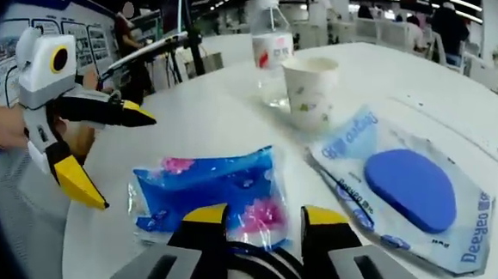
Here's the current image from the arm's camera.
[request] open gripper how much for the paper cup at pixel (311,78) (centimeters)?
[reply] 5.3 cm
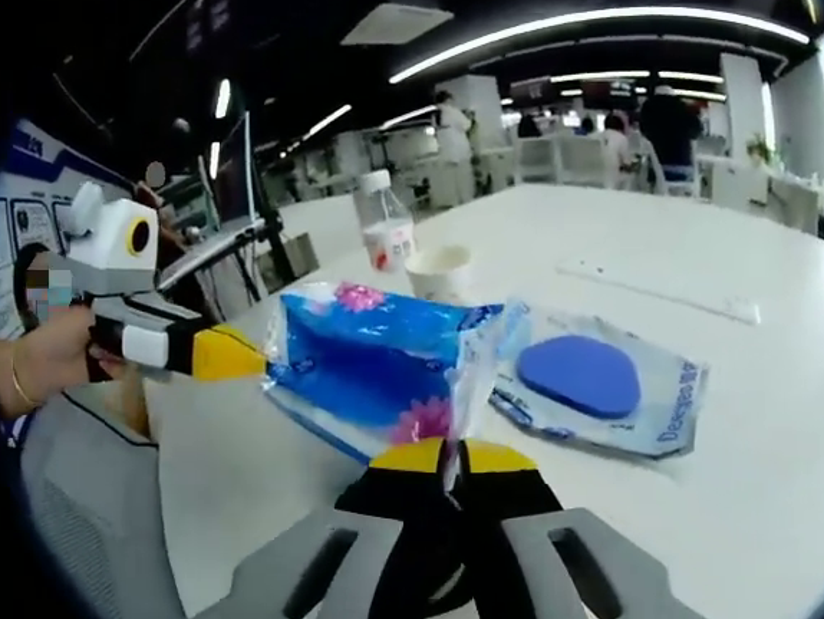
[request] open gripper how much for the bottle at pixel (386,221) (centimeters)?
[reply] 5.8 cm
